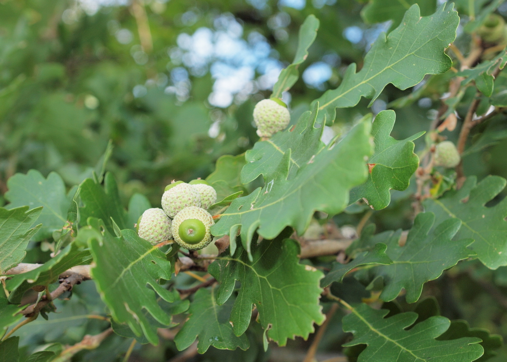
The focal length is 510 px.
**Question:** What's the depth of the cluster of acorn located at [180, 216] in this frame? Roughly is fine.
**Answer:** 17 cm

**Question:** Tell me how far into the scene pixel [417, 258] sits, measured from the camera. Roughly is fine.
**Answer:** 19 cm

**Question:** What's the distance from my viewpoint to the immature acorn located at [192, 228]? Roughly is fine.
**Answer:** 17 cm

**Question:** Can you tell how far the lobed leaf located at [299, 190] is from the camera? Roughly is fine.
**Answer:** 14 cm

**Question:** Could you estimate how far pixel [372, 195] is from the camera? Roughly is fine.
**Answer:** 17 cm

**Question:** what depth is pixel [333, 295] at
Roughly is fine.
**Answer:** 22 cm

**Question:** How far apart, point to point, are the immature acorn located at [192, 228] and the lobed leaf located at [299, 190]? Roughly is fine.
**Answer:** 4 cm

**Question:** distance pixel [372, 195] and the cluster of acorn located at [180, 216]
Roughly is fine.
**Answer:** 6 cm

